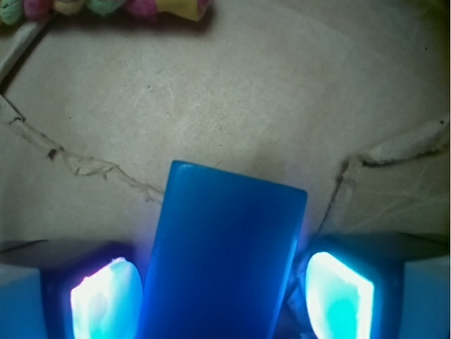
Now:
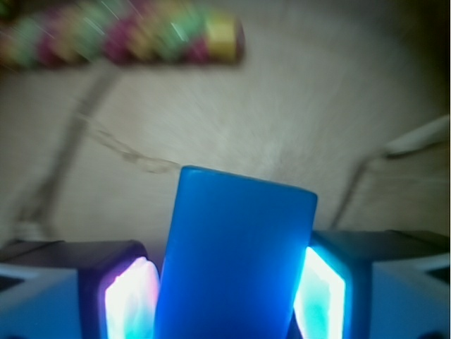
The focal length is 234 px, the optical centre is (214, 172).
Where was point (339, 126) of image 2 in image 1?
[334, 126]
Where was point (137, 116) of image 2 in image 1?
[62, 96]
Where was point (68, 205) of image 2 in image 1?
out of view
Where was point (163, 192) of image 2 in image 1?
[95, 202]
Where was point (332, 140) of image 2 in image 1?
[325, 144]
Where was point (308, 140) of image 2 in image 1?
[293, 142]
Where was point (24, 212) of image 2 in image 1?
out of view
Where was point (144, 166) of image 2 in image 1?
[71, 165]
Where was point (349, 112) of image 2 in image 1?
[349, 108]
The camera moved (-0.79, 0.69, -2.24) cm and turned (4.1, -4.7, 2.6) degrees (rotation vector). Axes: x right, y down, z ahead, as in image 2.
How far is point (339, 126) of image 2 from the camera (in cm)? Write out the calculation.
Same point in image 1: (334, 126)
Lens distortion: small
Corrected for the turn = (334, 126) rotated by (-4.1, 4.7, -2.6) degrees = (356, 135)
Parallax in x = 356 - 339 = 17 px
Pixels from centre = 356 - 214 = 142 px
Depth = (focal length * move right - pixels from centre * move ahead) / parallax = (234 * (-0.79) - 142 * (-2.24)) / 17 = (-184.86 - (-318.08)) / 17 = 133.22 / 17 = 7.8 cm
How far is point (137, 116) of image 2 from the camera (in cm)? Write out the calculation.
Same point in image 1: (62, 96)
Lens distortion: too large to triangulate
Depth by eye ~ 8.9 cm
